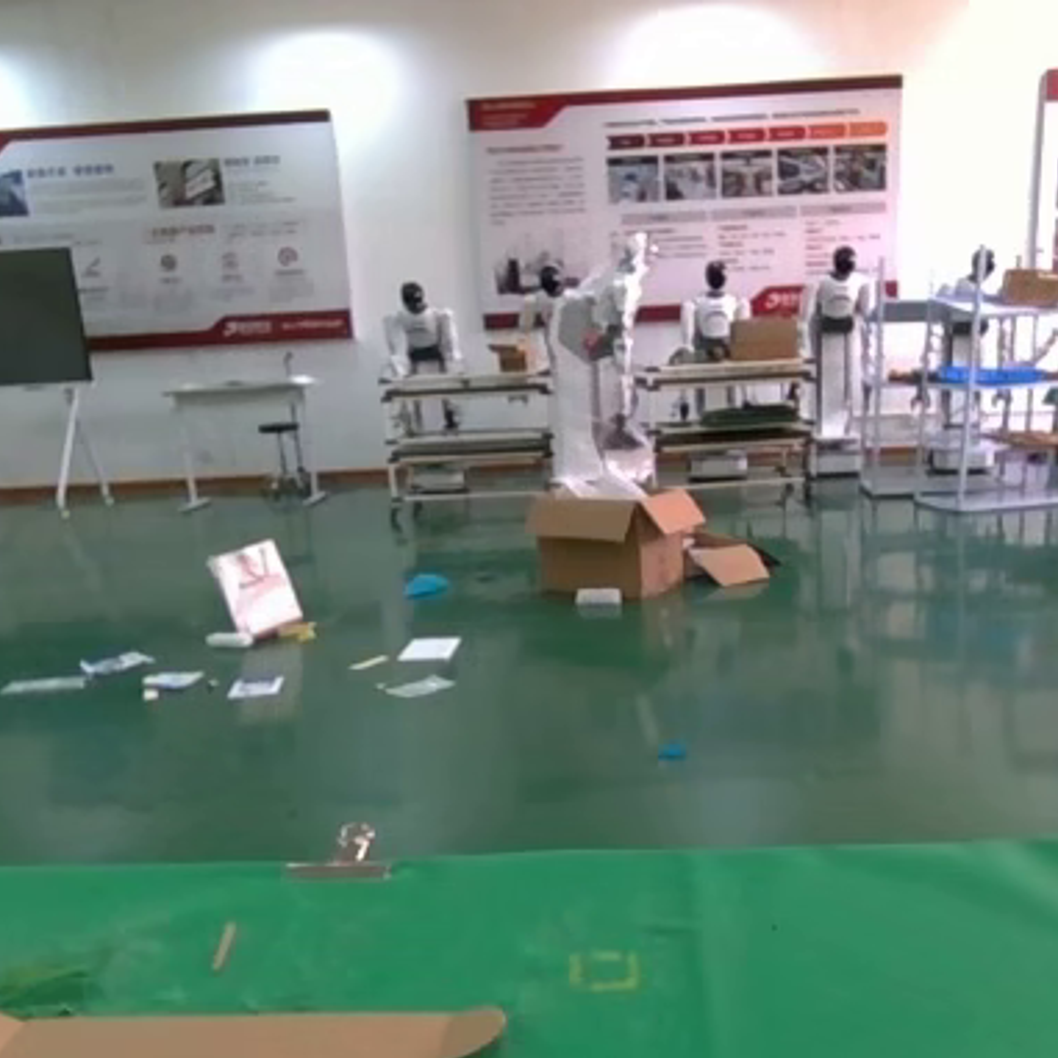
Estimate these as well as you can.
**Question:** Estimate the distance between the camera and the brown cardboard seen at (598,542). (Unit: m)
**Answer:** 4.39 m

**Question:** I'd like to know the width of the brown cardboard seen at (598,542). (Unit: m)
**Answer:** 0.35 m

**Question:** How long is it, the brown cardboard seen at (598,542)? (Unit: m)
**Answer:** 0.58 m

